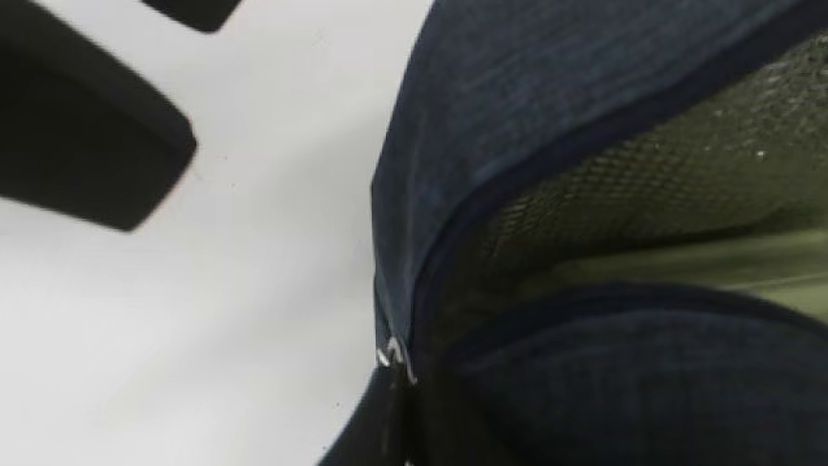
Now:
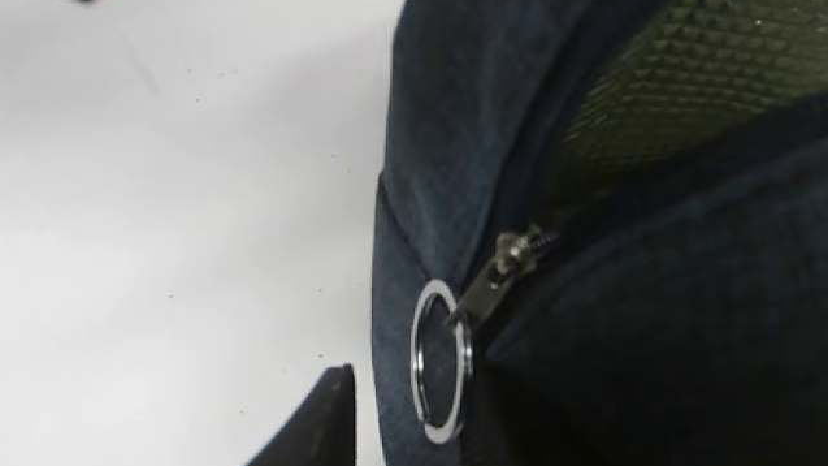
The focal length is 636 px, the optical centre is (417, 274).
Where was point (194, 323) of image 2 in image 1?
[233, 368]
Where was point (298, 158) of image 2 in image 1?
[318, 224]
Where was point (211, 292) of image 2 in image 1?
[247, 341]
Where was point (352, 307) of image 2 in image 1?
[364, 353]
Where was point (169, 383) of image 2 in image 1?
[214, 419]
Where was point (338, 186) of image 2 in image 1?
[352, 248]
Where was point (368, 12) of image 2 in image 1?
[378, 93]
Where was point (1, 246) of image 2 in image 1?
[78, 307]
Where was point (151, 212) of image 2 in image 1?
[198, 275]
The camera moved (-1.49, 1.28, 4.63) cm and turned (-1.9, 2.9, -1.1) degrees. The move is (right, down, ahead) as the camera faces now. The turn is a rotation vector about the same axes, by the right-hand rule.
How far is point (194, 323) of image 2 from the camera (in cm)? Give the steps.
Same point in image 1: (233, 368)
Lens distortion: small
Without the rotation = (233, 368) rotated by (1.9, -2.9, 1.1) degrees = (197, 344)
Shift in y = 344 − 323 = 21 px
Pixels from centre = 344 − 274 = 70 px
Depth = (focal length × move down − pixels from centre × move ahead) / shift = (636 × 1.28 − 70 × 4.63) / 21 = (814.08 − 324.1) / 21 = 489.98 / 21 = 23.3 cm
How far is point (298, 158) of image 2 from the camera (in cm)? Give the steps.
Same point in image 1: (318, 224)
Lens distortion: small
Without the rotation = (318, 224) rotated by (1.9, -2.9, 1.1) degrees = (286, 200)
Shift in y = 200 − 158 = 42 px
Pixels from centre = 200 − 274 = -74 px
Depth = (focal length × move down − pixels from centre × move ahead) / shift = (636 × 1.28 − (-74) × 4.63) / 42 = (814.08 − (-342.62)) / 42 = 1156.7 / 42 = 27.5 cm
